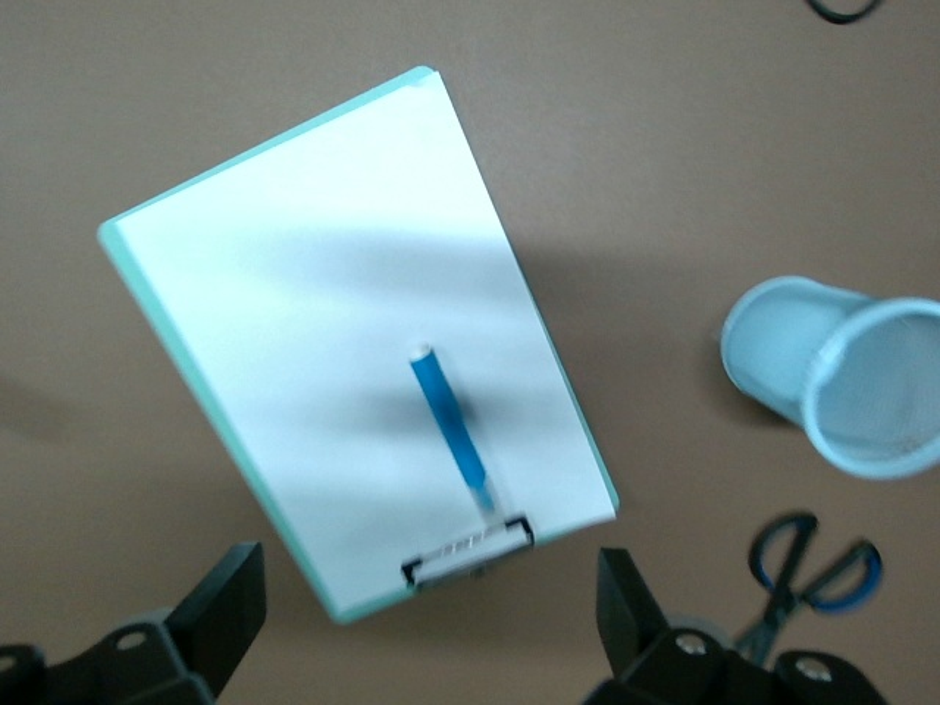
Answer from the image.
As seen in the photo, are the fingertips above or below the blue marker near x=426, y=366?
below
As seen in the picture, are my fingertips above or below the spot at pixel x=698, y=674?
above
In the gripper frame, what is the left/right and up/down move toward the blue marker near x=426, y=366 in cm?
left: 1.7 cm, up: 3.0 cm
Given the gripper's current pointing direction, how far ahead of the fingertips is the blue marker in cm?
around 19.6 cm
